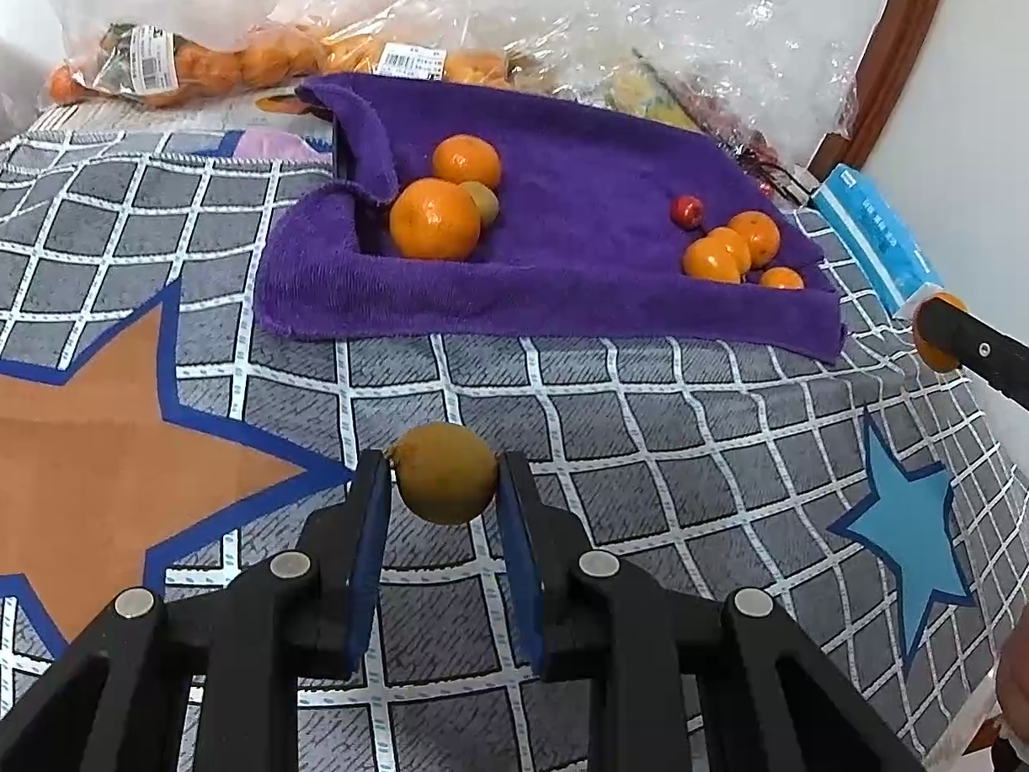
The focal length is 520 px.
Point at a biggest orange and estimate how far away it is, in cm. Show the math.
Pixel: (433, 219)
Edge pixels: (389, 219), (480, 219)
Size in pixels = 480 - 389 = 91 px
True size ≈ 4.3 cm
Depth = focal length × true size / size in pixels = 520 × 4.3 / 91 = 24.6 cm
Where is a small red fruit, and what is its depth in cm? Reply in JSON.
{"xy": [685, 211], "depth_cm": 32.8}
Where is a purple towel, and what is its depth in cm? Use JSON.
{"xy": [583, 249], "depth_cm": 29.3}
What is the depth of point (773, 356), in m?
0.273
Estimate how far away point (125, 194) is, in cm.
24.7
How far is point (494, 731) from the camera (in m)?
0.122
